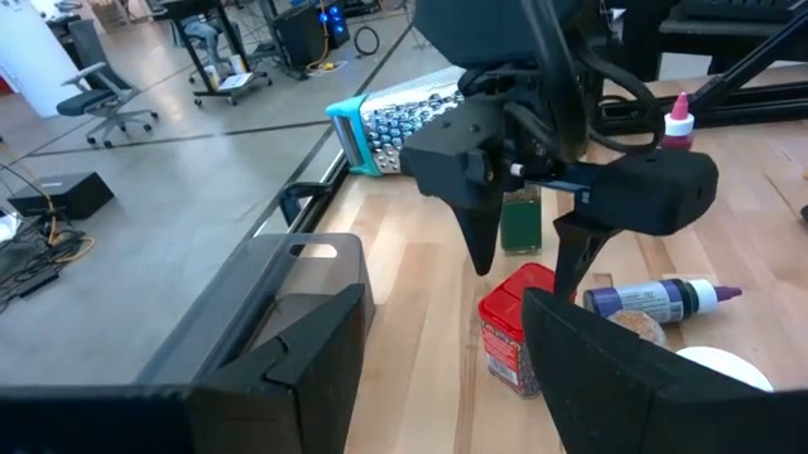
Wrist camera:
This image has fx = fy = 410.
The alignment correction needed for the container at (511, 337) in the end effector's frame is six centimetres right and eleven centimetres down.
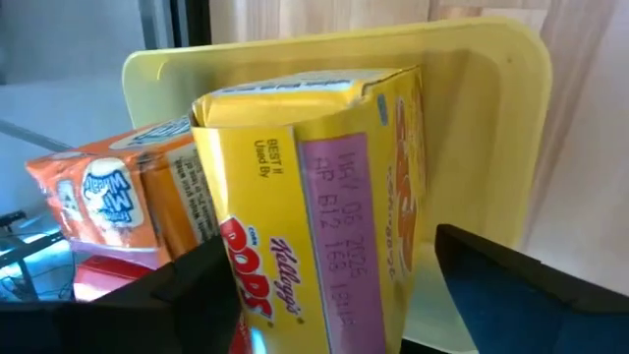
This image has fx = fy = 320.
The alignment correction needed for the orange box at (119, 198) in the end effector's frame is seven centimetres left and two centimetres up.
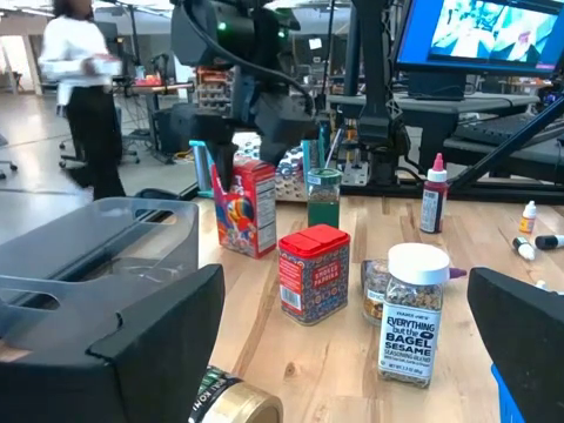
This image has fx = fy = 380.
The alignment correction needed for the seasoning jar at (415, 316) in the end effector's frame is seven centimetres right and thirteen centimetres down.
